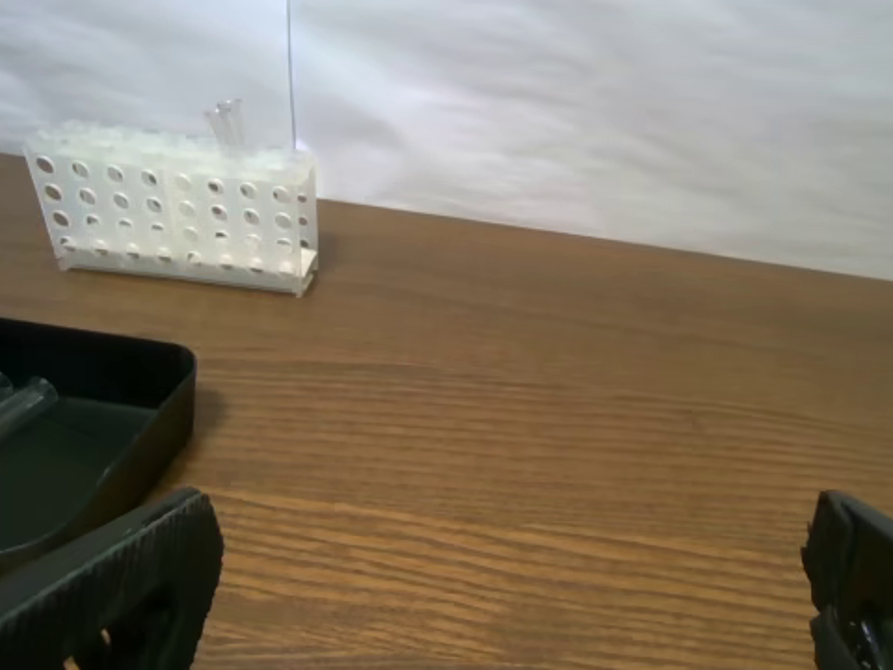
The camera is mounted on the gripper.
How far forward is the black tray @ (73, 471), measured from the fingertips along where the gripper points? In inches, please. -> 5.0 in
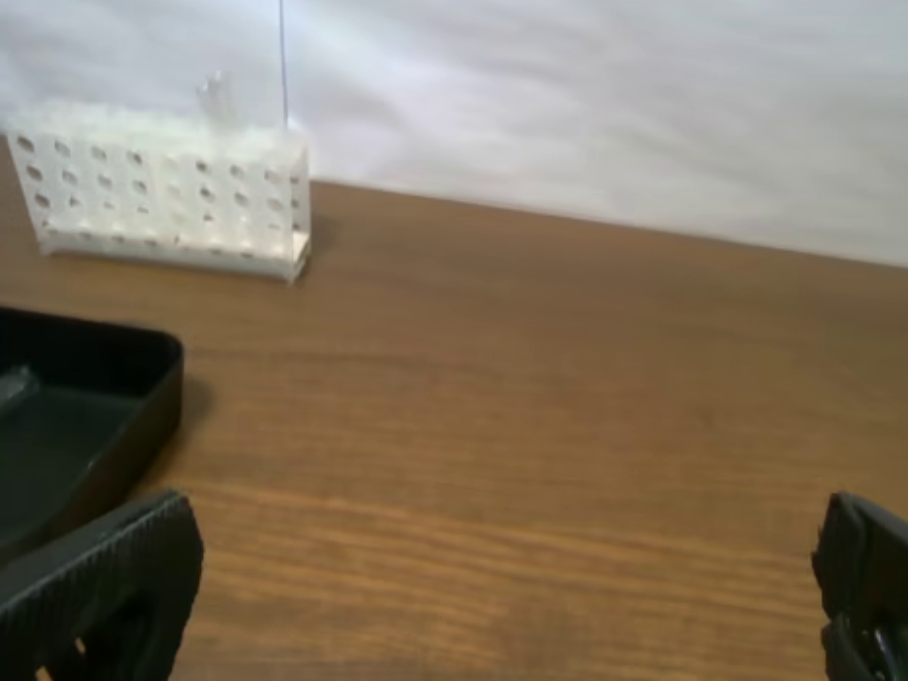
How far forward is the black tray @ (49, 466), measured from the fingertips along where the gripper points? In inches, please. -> 5.1 in
